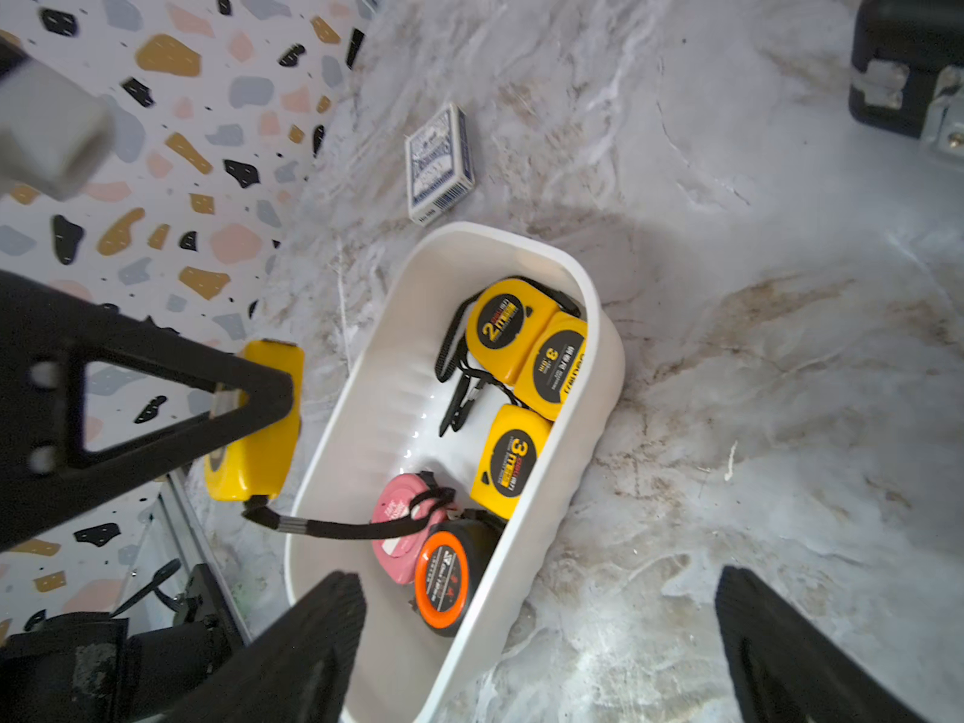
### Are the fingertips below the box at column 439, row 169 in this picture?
Yes.

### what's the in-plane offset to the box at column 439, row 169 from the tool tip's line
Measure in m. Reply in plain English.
Shift it 0.093 meters to the left and 0.067 meters up.

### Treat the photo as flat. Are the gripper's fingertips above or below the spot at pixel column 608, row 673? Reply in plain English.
The gripper's fingertips appear above the spot at pixel column 608, row 673 in the photo.

